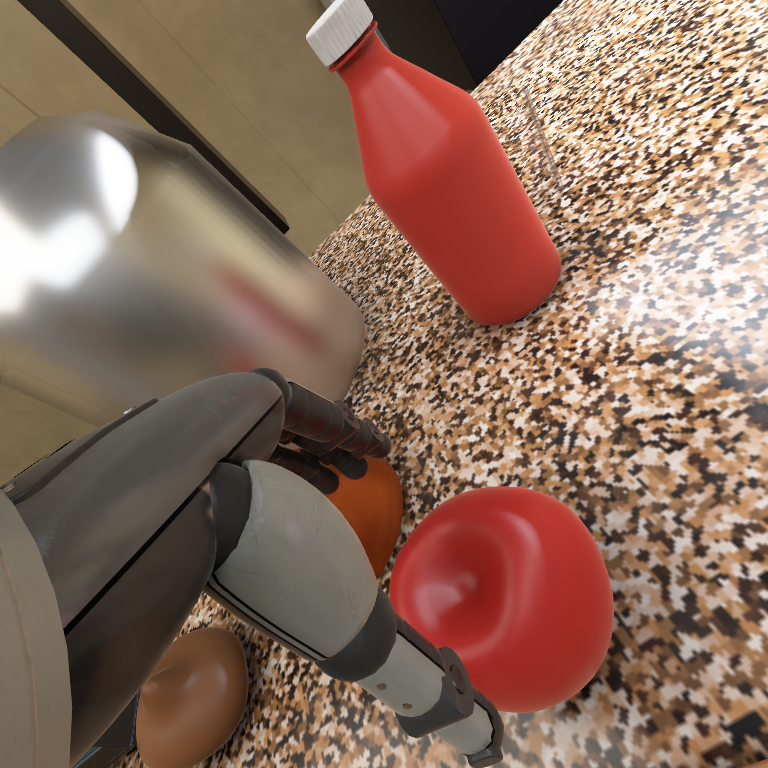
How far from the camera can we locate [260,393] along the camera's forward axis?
10.0 cm

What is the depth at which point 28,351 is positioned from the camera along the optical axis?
0.971 feet

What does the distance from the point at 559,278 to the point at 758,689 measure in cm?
25.7

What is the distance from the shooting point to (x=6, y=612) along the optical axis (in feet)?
0.118

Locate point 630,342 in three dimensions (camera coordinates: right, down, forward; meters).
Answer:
(0.151, -0.025, 0.266)

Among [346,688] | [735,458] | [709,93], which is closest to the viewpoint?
[735,458]

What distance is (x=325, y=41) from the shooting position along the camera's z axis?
22.1cm

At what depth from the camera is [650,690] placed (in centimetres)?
17.9

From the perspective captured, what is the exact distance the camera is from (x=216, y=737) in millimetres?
280

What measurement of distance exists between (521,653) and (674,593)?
9.3 centimetres

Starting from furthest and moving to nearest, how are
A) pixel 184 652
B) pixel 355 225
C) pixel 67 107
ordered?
pixel 67 107
pixel 355 225
pixel 184 652

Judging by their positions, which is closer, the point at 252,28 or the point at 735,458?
the point at 735,458

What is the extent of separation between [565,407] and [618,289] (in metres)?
0.092

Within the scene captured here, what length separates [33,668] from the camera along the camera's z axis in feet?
0.125

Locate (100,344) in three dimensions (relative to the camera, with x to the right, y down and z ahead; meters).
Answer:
(-0.199, -0.028, 0.304)

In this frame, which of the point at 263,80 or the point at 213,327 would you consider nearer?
the point at 213,327

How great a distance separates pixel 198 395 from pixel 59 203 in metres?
0.284

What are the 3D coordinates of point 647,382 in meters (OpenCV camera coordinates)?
(0.150, -0.001, 0.246)

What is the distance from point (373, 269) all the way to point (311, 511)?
0.476 metres

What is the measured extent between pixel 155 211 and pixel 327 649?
0.316 m

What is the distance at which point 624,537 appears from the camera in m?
0.213

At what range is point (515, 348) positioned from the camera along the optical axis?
32.0cm

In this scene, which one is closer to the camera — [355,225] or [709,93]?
[709,93]
